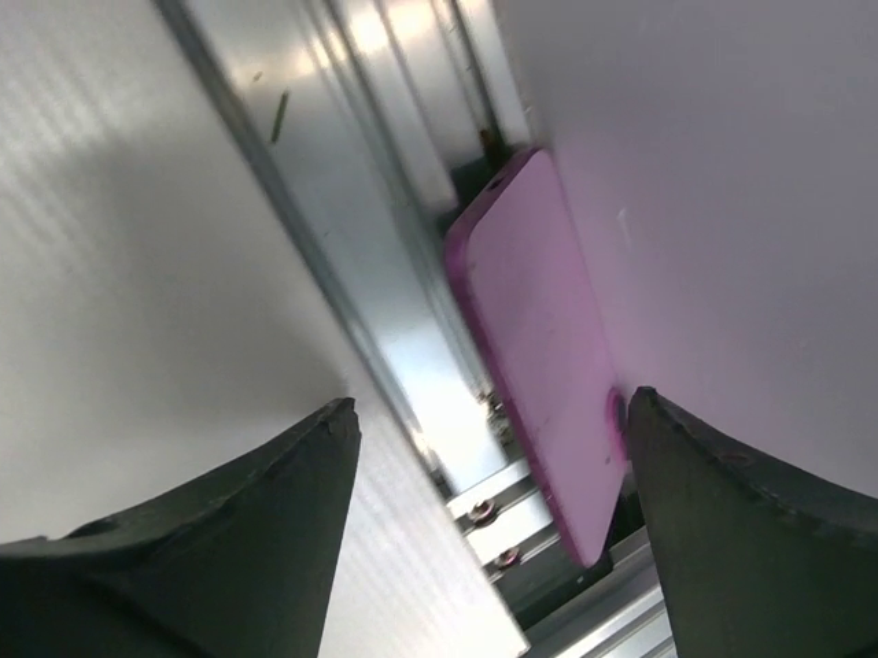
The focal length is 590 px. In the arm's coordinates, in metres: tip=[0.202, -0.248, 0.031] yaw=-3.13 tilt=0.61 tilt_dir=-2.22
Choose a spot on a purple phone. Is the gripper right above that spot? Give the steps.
Purple phone: pixel (521, 287)
Where the gripper would land: (442, 346)
Gap right in the picture ≈ 0.024 m
Gap up in the picture ≈ 0.018 m
Picture right, in the arm's axes = (cos(yaw), sin(yaw)) = (cos(-3.13), sin(-3.13)) = (-1.000, -0.012)
Picture up, in the arm's axes = (-sin(yaw), cos(yaw)) = (0.012, -1.000)
Move = gap right · picture right + gap up · picture up = 0.024 · (-1.000, -0.012) + 0.018 · (0.012, -1.000) = (-0.024, -0.018) m
Target = tip + move = (0.202, -0.248) + (-0.024, -0.018) = (0.178, -0.266) m
Length of the move = √((-0.024)² + (-0.018)²) = 0.030 m
Lined up (within 0.02 m)? 0.030 ≥ 0.02, so no
